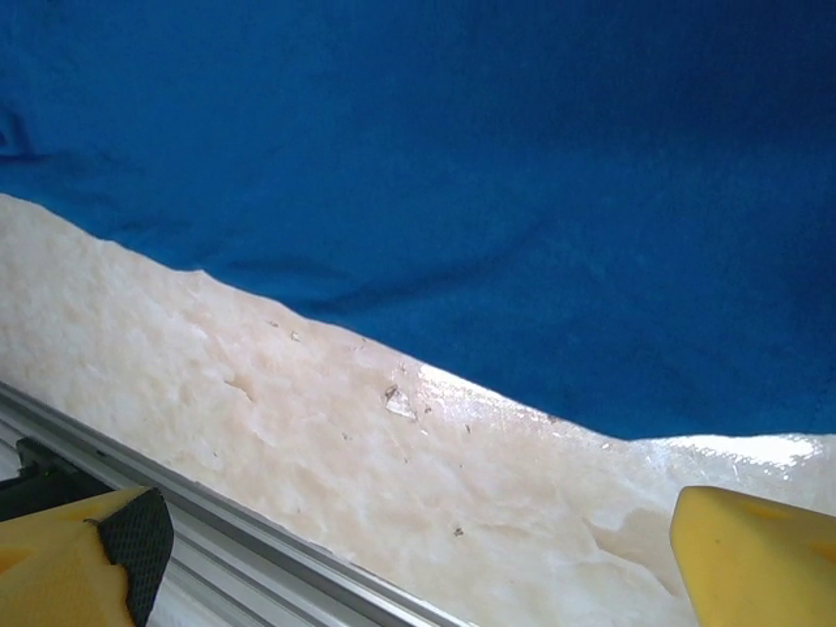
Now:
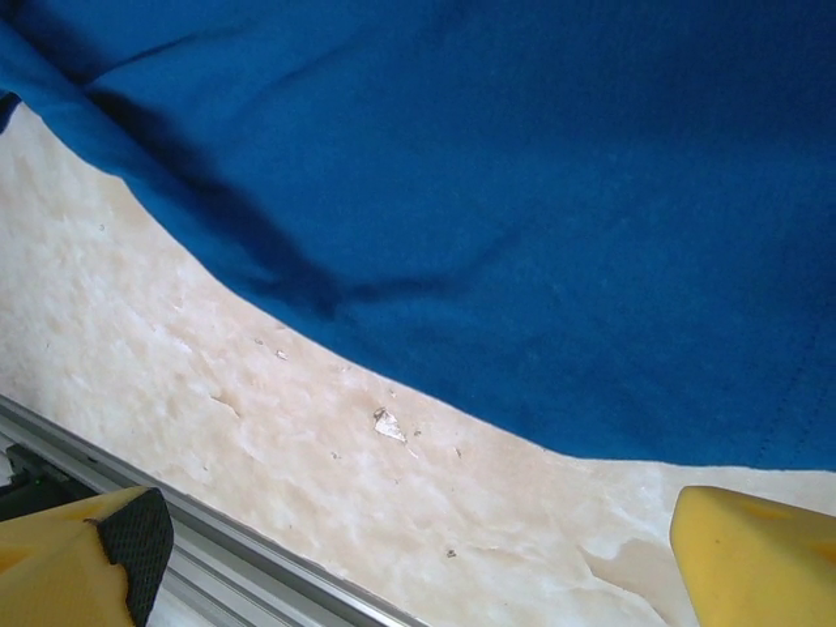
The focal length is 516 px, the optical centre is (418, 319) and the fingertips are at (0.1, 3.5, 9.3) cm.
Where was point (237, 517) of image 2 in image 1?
[245, 504]
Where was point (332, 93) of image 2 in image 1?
[365, 90]
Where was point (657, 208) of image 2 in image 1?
[691, 181]
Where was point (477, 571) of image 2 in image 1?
[484, 549]
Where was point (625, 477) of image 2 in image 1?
[630, 447]
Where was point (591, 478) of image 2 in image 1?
[597, 449]
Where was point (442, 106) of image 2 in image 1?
[474, 99]
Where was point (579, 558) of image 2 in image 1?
[584, 531]
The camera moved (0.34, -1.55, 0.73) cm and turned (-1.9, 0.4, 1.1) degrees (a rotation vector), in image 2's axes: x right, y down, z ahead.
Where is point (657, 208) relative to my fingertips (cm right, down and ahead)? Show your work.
Match in image 1: (691, 181)
Lens distortion: small
Corrected for the turn = (691, 181) rotated by (1.9, -0.4, -1.1) degrees = (686, 158)
Disparity in y = 158 − 208 = -50 px
Pixels from centre = 158 − 319 = -161 px
Depth = (focal length × move down − pixels from centre × move ahead) / disparity = (516 × (-1.55) − (-161) × 0.73) / (-50) = (-799.8 − (-117.53)) / (-50) = -682.27 / (-50) = 13.6 cm
Right of the camera = (x − centre x) × depth / focal length = (657 − 418) × 13.6 / 516 = 6.3 cm
Down from the camera = (y − centre y) × depth / focal length = (208 − 319) × 13.6 / 516 = -2.9 cm
From the fingertips = (right, down, depth) − fingertips = (6.3, -2.9, 13.6) − (0.1, 3.5, 9.3) = (6.2, -6.4, 4.3) cm
Between the fingers? no
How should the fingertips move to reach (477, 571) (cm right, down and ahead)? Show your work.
Match in image 1: (484, 549)
Lens distortion: small
Corrected for the turn = (484, 549) rotated by (1.9, -0.4, -1.1) degrees = (484, 527)
Disparity in y = 527 − 571 = -44 px
Pixels from centre = 527 − 319 = 208 px
Depth = (focal length × move down − pixels from centre × move ahead) / disparity = (516 × (-1.55) − 208 × 0.73) / (-44) = (-799.8 − 151.84) / (-44) = -951.64 / (-44) = 21.6 cm
Right of the camera ≈ 2.5 cm
Down from the camera ≈ 10.7 cm
From the fingertips = (right, down, depth) − fingertips = (2.5, 10.7, 21.6) − (0.1, 3.5, 9.3) = (2.4, 7.2, 12.3) cm
Between the fingers? no
